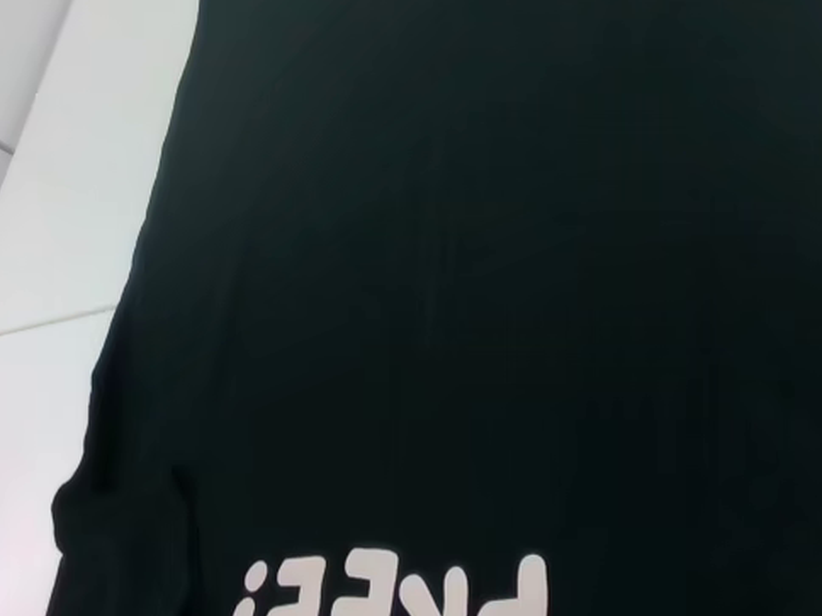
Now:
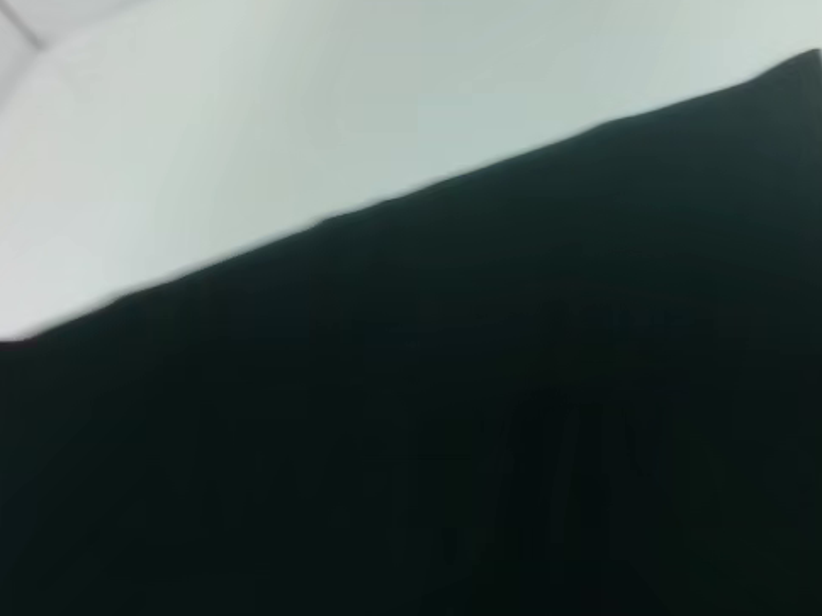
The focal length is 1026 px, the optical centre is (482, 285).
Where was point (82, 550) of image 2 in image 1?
[288, 278]
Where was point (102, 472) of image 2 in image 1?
[292, 212]
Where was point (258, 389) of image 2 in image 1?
[417, 122]
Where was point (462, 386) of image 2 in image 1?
[606, 92]
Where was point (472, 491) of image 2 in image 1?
[624, 187]
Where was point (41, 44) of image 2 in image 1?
out of view
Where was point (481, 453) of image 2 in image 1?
[629, 153]
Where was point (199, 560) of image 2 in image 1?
[388, 275]
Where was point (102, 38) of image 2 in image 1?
out of view
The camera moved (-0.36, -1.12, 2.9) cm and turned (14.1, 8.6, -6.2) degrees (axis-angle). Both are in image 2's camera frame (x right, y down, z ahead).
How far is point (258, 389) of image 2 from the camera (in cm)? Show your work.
Same point in image 1: (417, 122)
Lens distortion: small
With the camera's turn undone = (417, 122) rotated by (-14.1, -8.6, 6.2) degrees = (265, 361)
Disparity in y = 361 - 389 = -28 px
Pixels from centre = 361 - 285 = 76 px
Depth = (focal length × move down - pixels from centre × move ahead) / disparity = (1026 × (-1.12) - 76 × 2.9) / (-28) = (-1149.12 - 220.4) / (-28) = -1369.52 / (-28) = 48.9 cm
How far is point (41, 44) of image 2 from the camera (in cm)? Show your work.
Same point in image 1: out of view, so can't triangulate
Depth by eye ≈ 99.9 cm
